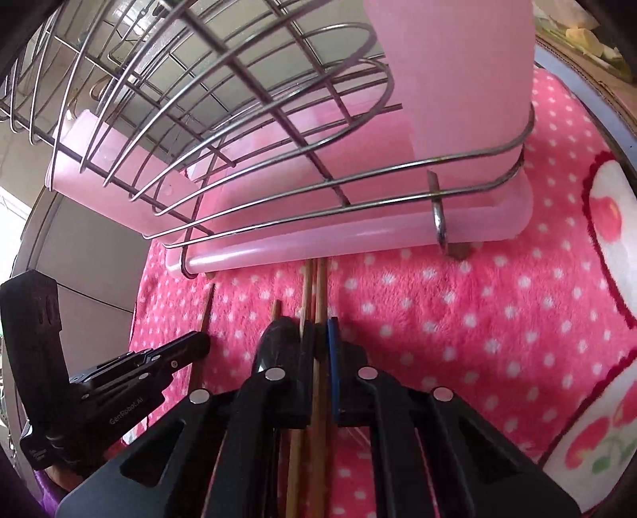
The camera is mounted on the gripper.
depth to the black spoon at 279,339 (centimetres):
11.9
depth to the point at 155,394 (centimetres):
9.9
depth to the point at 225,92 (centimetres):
69.2
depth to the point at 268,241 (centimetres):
13.2
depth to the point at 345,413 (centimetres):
6.5
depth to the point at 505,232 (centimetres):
8.1
